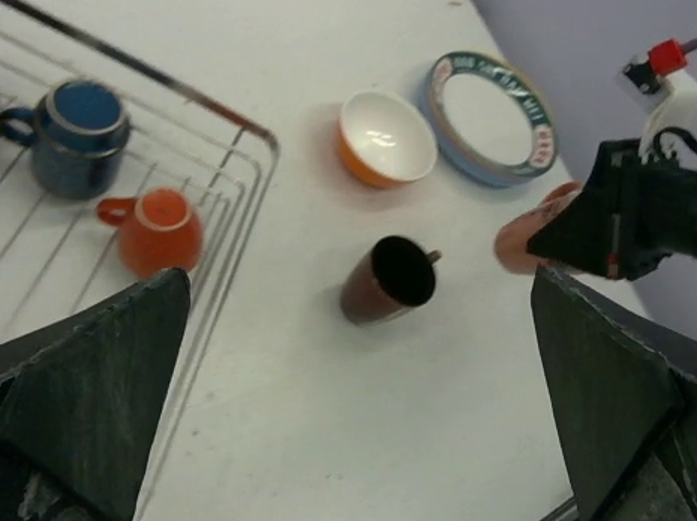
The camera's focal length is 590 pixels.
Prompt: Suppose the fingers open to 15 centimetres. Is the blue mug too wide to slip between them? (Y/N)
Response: N

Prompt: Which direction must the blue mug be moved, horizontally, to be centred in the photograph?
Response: right

